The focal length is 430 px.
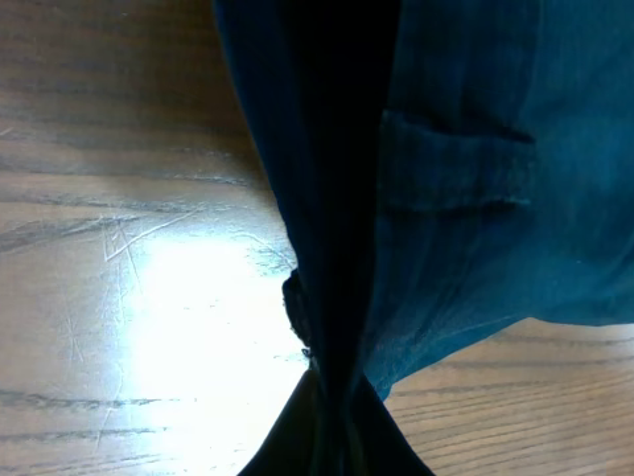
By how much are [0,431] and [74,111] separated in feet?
0.39

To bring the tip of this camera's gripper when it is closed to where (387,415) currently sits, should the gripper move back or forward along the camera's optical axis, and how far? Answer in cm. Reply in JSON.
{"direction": "back", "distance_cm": 2.4}

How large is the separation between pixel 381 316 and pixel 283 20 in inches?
4.48

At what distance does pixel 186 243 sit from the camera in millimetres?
151

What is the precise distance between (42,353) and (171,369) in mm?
43

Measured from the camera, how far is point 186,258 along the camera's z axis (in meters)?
0.15

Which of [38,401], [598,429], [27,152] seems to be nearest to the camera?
[27,152]

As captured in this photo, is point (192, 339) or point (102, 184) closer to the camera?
point (102, 184)

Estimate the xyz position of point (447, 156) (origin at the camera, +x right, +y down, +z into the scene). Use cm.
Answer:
(5.1, -3.2, 16.6)

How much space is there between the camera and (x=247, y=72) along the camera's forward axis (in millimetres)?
140

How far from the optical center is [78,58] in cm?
12.8

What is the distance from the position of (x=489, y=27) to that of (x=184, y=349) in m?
0.16

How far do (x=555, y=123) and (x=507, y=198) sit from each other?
0.04 meters

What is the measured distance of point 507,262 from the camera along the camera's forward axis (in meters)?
0.18

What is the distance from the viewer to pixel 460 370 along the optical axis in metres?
0.20

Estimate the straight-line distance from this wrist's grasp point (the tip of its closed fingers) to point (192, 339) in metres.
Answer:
0.08

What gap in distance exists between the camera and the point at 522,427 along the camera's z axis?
21.8cm

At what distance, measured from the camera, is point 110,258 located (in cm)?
14.7

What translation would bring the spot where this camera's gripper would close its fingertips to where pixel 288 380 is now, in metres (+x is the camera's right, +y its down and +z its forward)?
(-0.015, 0.024, 0.082)

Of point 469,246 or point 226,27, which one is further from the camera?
point 469,246

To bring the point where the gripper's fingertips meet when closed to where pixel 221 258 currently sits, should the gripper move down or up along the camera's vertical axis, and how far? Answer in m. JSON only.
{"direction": "up", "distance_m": 0.027}

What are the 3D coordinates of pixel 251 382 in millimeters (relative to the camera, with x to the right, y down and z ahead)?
(-26, 58, 174)

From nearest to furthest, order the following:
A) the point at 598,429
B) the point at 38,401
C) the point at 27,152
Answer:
the point at 27,152 < the point at 38,401 < the point at 598,429

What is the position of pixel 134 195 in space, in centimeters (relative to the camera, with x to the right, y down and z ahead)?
(-6.0, -1.4, 14.3)

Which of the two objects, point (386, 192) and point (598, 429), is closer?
point (386, 192)

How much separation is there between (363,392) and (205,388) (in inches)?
4.28

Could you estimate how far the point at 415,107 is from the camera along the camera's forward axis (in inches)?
6.25
